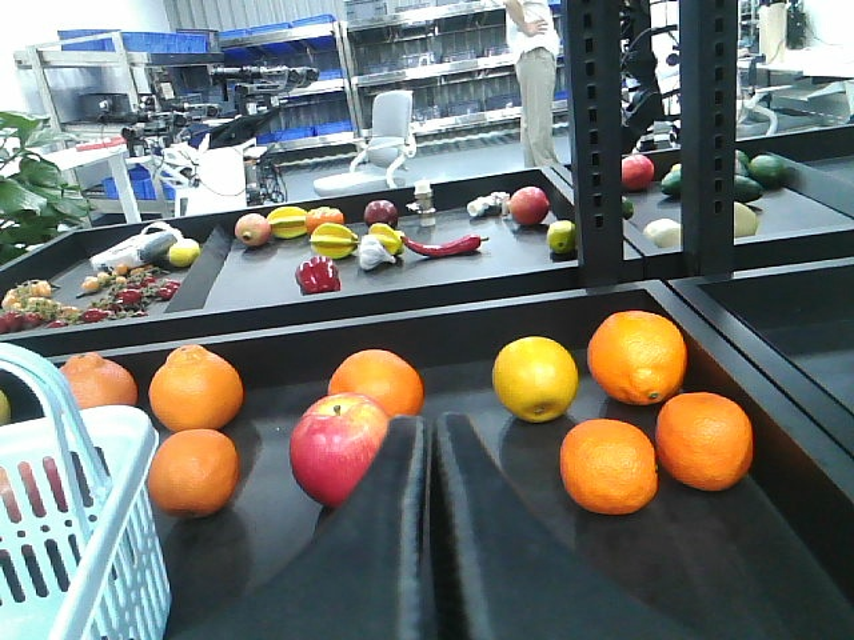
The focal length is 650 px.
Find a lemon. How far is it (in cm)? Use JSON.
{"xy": [535, 372], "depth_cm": 63.5}
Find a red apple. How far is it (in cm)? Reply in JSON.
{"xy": [339, 434], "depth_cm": 54.6}
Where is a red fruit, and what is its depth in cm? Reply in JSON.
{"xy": [638, 170], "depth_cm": 146.7}
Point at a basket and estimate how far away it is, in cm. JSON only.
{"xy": [82, 519], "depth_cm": 34.7}
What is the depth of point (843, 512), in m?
0.417
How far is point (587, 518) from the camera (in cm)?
52.4
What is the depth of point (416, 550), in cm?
7.8
